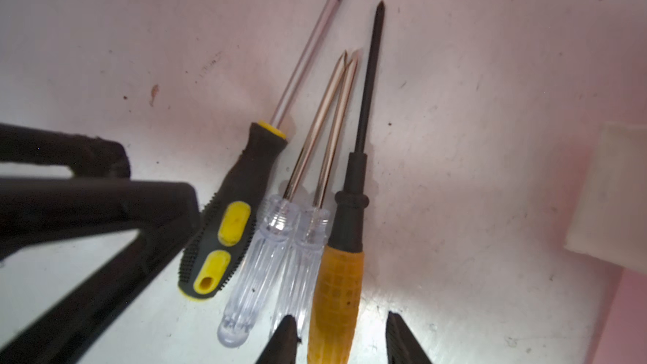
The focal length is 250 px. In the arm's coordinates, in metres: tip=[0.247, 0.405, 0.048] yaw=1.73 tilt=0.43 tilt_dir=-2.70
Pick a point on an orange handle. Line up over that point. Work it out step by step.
Orange handle: pixel (337, 302)
Going straight down, the gripper lands at: (338, 310)
Gap right in the picture ≈ -0.001 m
Gap up in the picture ≈ 0.003 m
Picture right, in the arm's axes = (cos(yaw), sin(yaw)) = (cos(1.73), sin(1.73)) = (-0.159, 0.987)
Picture up, in the arm's axes = (-sin(yaw), cos(yaw)) = (-0.987, -0.159)
Move = gap right × picture right + gap up × picture up = -0.001 × (-0.159, 0.987) + 0.003 × (-0.987, -0.159) = (-0.003, -0.001) m
Target = tip + move = (0.247, 0.405) + (-0.003, -0.001) = (0.244, 0.404) m
Length of the move = √((-0.003)² + (-0.001)²) = 0.003 m
Already lined up (within 0.02 m)? 0.003 < 0.02, so yes
